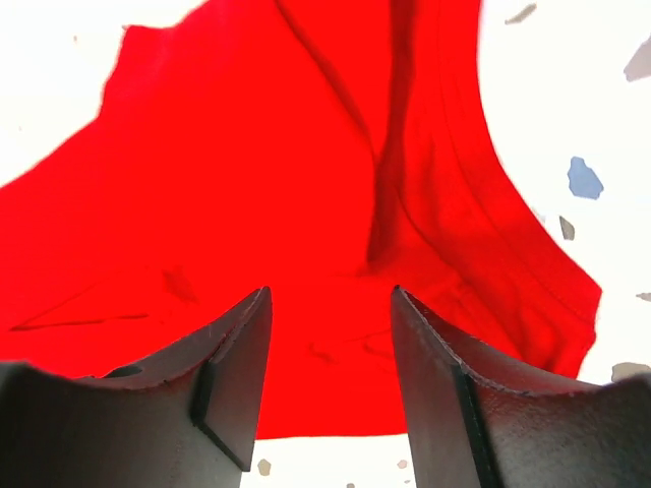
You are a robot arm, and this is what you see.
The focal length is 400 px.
If I'm looking through this camera, how far away is the red cloth @ (295, 146)? [centimetres] Number only.
=> 21.5
Sideways adjustment for the red cloth @ (295, 146)? [centimetres] Number only. Positive means right.
=> -1.9
